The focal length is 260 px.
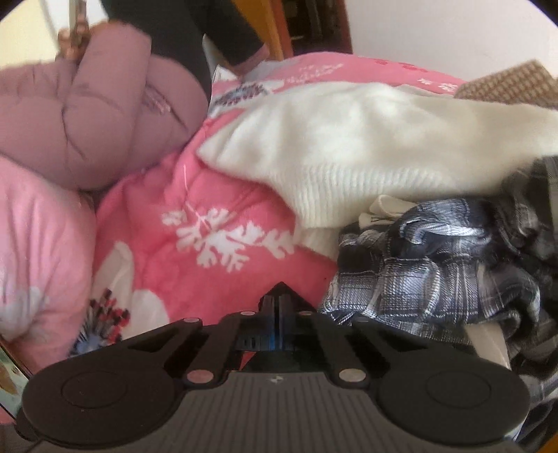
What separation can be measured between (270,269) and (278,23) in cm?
198.6

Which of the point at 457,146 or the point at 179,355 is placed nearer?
the point at 179,355

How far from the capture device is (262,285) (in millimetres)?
198

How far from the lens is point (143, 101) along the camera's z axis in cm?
31.5

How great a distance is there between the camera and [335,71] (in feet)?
1.721

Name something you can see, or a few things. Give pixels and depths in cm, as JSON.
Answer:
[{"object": "white sweater", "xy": [349, 139], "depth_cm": 19.0}, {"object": "bed", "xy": [209, 195], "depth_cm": 27.9}]

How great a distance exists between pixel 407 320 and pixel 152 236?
24.0 centimetres

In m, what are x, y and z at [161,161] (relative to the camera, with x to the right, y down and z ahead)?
(-0.184, -0.125, 0.373)

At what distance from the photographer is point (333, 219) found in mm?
179

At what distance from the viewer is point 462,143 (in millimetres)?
140

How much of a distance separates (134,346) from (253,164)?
0.206 meters

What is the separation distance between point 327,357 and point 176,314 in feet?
0.547

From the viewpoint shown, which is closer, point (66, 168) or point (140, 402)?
point (140, 402)

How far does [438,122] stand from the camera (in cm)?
16.3

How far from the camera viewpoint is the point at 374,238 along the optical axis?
0.147 metres

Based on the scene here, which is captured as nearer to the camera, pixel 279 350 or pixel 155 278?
pixel 279 350

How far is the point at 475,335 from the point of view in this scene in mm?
108

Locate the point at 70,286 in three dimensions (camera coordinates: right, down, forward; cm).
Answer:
(-19.5, 4.4, 18.6)
